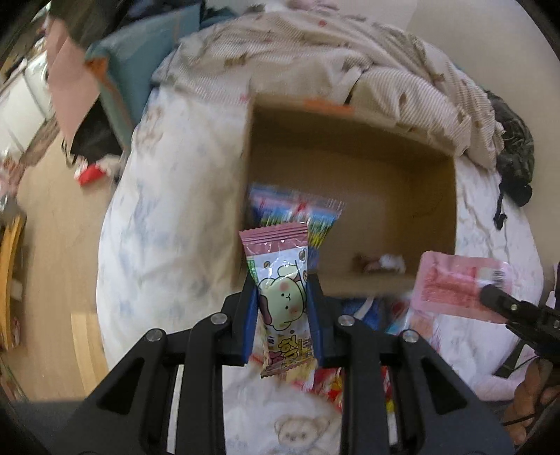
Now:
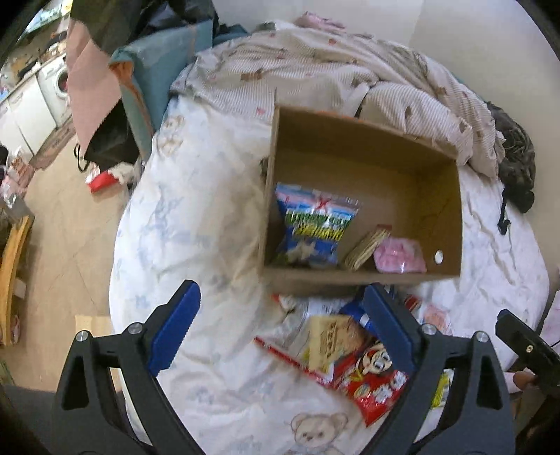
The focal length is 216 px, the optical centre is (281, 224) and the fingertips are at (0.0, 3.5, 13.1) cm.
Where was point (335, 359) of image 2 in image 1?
[315, 366]
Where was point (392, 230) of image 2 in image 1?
[380, 228]
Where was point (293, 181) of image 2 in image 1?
[270, 181]
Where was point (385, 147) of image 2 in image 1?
[374, 141]
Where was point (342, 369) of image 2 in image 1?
[323, 376]
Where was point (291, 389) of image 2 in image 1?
[273, 394]
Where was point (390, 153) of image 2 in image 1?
[379, 147]
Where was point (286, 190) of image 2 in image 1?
[262, 192]
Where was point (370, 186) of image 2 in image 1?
[358, 181]
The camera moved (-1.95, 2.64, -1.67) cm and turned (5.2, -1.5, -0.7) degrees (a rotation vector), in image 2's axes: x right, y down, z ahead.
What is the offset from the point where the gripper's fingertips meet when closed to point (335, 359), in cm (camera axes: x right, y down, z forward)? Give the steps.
Match in image 1: (315, 366)
Lens distortion: too large to triangulate
Estimated depth ≈ 20.3 cm
Right of the camera ≈ 6.1 cm
Down from the camera ≈ 15.3 cm
From the fingertips = (right, down, depth) - fingertips = (6.1, 15.3, 20.3) - (0.0, 3.5, 13.1) = (6.1, 11.8, 7.2) cm
Between the fingers? no
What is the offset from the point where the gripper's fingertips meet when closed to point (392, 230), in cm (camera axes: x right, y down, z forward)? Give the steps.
Match in image 1: (380, 228)
Lens distortion: small
Without the rotation = (380, 228) rotated by (-5.2, 1.5, 0.7) degrees = (387, 249)
Disparity in y = 249 - 230 = 19 px
Pixels from centre = 249 - 224 = 25 px
Depth = (focal length · move down - pixels from centre · move ahead) / disparity = (216 · 2.64 - 25 · (-1.67)) / 19 = (570.24 - (-41.75)) / 19 = 611.99 / 19 = 32.2 cm
Right of the camera ≈ 18.2 cm
Down from the camera ≈ 0.9 cm
From the fingertips = (right, down, depth) - fingertips = (18.2, 0.9, 32.2) - (0.0, 3.5, 13.1) = (18.2, -2.6, 19.1) cm
Between the fingers? no
